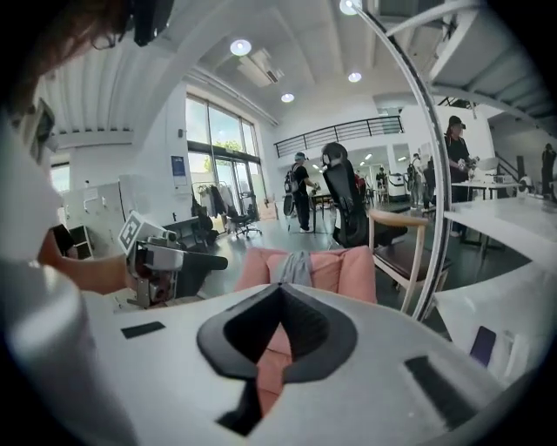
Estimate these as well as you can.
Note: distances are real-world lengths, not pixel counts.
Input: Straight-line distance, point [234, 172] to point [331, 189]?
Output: 3.96 meters
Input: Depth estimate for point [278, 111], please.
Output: 5.40 meters
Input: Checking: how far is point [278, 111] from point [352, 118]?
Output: 3.45 meters
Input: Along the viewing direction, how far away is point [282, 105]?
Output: 5.22 meters
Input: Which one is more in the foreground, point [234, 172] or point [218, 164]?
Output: point [218, 164]
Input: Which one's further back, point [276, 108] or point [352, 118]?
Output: point [276, 108]
